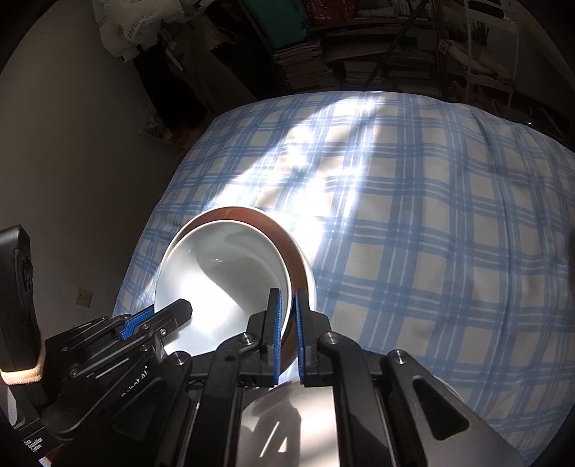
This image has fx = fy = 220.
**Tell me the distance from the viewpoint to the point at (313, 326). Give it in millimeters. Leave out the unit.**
89

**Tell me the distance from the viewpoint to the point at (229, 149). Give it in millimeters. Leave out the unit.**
312

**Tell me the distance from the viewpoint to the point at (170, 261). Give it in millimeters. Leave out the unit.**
152

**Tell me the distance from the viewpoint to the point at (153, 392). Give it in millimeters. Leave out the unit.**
46

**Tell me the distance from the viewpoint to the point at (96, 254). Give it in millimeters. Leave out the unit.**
780

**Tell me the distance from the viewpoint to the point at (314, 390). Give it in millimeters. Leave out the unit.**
134

